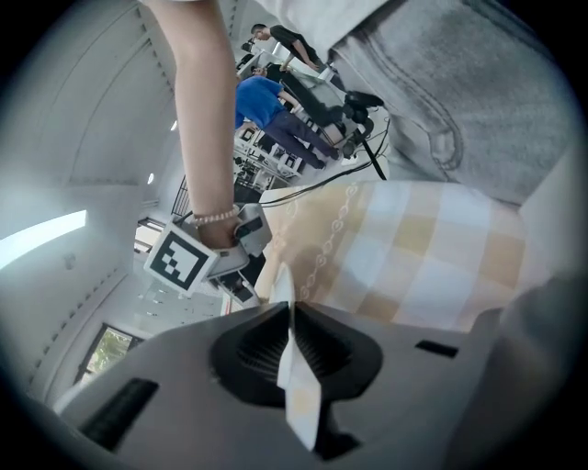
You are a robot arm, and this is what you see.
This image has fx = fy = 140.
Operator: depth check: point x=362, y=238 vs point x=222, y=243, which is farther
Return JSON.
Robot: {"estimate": "point x=222, y=243"}
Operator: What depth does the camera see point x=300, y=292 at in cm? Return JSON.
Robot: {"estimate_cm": 17.9}
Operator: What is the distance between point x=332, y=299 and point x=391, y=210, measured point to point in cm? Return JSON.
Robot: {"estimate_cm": 10.9}
